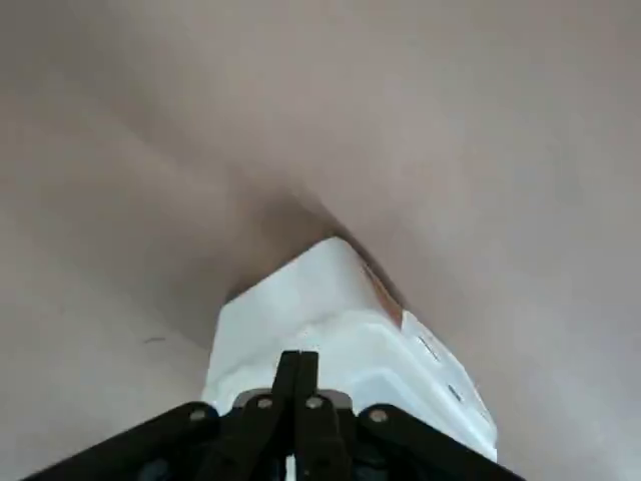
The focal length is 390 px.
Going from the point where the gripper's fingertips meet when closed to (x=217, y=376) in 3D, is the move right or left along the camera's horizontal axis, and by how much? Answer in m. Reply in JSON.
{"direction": "left", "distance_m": 0.061}

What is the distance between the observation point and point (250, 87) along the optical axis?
0.836 feet

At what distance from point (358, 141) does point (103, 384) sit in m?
0.333

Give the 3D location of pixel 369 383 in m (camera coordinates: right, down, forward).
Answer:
(0.026, 0.077, 0.218)

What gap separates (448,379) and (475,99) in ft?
0.662

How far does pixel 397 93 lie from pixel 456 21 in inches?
2.21

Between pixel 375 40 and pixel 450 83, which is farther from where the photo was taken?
pixel 450 83

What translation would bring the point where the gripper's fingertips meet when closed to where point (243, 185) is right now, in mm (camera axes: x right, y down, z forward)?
(-50, -95, 134)

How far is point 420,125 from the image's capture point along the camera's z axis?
28.2cm

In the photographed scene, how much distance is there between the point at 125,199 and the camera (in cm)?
28.3

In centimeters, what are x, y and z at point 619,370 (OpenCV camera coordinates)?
(36.4, 15.2, 47.2)

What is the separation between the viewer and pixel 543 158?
309mm

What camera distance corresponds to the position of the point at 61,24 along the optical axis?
8.84 inches

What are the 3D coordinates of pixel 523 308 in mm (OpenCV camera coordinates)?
(205, 63, 394)

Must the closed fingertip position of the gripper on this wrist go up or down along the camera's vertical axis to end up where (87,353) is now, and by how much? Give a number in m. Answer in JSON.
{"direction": "down", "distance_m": 0.048}

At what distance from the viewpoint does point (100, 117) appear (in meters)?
0.253

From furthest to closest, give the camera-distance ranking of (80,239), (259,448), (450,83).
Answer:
1. (80,239)
2. (450,83)
3. (259,448)

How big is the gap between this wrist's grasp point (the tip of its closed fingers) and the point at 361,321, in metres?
0.078

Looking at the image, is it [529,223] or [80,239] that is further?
[529,223]

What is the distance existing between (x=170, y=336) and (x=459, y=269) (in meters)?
0.272

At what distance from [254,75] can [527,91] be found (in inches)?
7.64

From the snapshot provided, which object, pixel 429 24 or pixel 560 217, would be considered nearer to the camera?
pixel 429 24

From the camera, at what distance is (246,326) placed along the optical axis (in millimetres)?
282

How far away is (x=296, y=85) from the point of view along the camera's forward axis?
25.8cm

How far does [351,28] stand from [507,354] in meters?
0.368

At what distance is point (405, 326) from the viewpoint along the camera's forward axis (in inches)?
10.71

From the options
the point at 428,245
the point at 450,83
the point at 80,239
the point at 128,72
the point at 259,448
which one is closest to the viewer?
the point at 259,448
